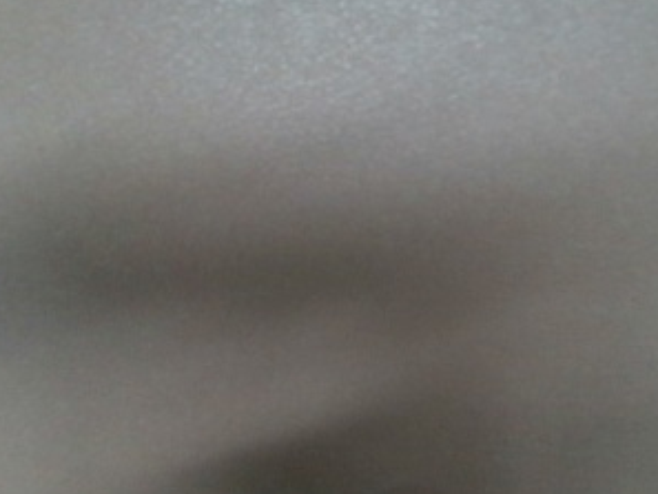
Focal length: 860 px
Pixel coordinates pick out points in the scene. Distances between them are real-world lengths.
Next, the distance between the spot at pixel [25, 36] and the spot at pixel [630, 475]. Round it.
13 cm.

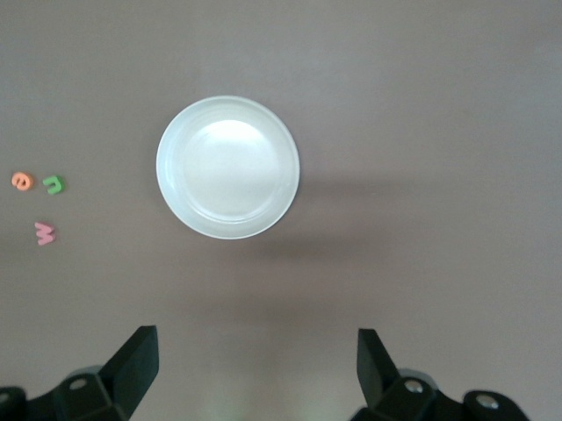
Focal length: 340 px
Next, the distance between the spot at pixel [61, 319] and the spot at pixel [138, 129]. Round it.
35 cm.

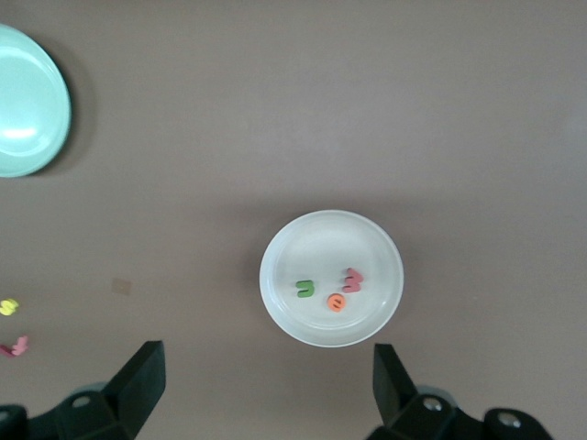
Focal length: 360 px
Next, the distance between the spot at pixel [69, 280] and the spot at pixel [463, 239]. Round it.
59 cm.

